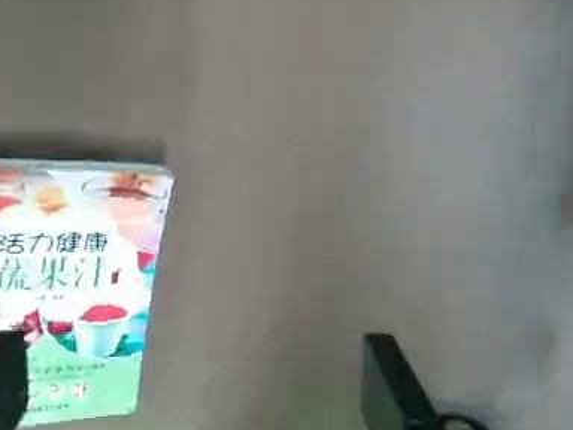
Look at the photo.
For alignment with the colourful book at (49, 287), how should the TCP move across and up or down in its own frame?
left: 14.0 centimetres, then down: 9.3 centimetres
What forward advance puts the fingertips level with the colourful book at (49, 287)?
29.2 centimetres
